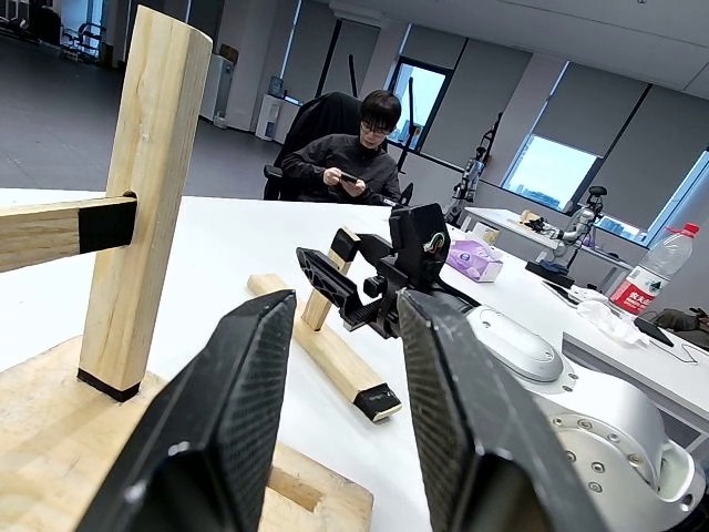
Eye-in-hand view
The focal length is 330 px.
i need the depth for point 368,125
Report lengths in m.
1.548 m

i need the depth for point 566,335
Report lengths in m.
0.752 m

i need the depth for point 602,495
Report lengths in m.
0.169 m

